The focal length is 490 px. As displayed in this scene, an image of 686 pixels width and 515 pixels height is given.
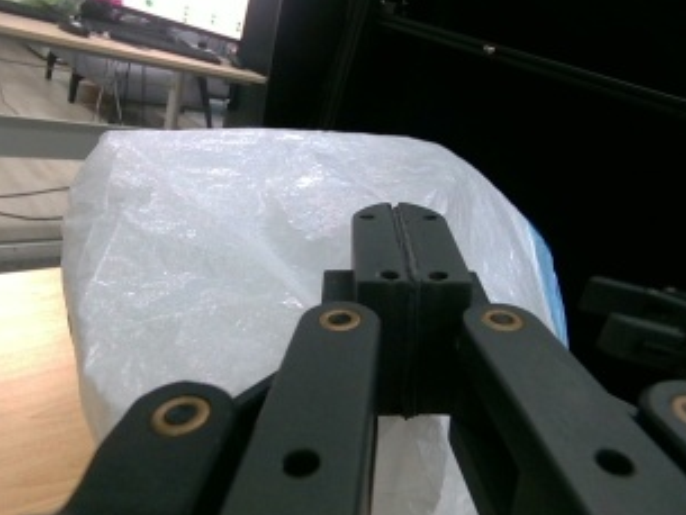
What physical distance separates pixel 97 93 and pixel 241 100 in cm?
212.2

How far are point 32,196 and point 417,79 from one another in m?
1.615

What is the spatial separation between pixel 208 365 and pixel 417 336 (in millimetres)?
67

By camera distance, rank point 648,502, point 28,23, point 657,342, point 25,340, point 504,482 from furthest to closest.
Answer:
point 28,23 → point 25,340 → point 657,342 → point 504,482 → point 648,502

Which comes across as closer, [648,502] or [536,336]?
[648,502]

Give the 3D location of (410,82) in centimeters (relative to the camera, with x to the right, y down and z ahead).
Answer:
(21.2, -54.6, 151.4)

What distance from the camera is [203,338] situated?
5.37 inches

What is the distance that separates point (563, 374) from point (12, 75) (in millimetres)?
4474

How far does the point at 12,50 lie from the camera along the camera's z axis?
4294mm

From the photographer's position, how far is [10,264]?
160.7 centimetres

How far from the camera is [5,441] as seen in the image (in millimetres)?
341

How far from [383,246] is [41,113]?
11.702 feet

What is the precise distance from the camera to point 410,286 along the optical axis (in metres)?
0.087

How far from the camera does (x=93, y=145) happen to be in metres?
1.876

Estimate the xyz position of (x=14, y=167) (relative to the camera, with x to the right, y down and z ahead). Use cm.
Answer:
(-146.9, -40.3, 224.2)

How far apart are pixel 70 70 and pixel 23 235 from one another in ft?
7.998

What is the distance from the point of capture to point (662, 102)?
102.2 cm

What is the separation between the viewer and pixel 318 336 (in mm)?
71

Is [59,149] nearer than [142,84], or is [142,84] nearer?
[59,149]

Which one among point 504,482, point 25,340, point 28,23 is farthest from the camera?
point 28,23

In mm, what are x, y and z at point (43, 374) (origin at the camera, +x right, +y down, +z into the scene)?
(-242, 95, 404)

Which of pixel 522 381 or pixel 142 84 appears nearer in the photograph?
pixel 522 381

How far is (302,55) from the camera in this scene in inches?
65.60
